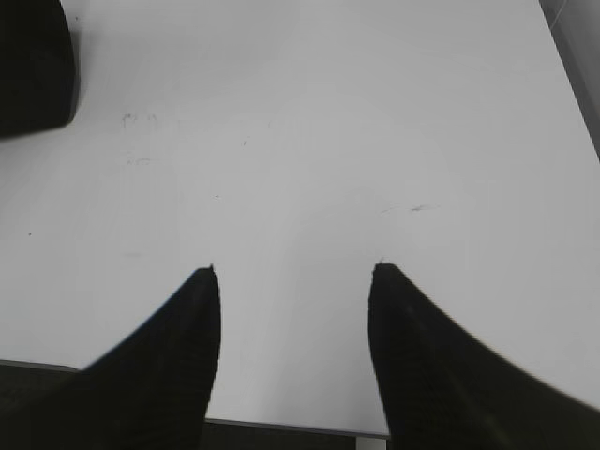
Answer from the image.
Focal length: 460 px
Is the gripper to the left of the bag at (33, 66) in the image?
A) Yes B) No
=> B
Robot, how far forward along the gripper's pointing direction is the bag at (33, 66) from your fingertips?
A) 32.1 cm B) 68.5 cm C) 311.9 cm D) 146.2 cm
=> A
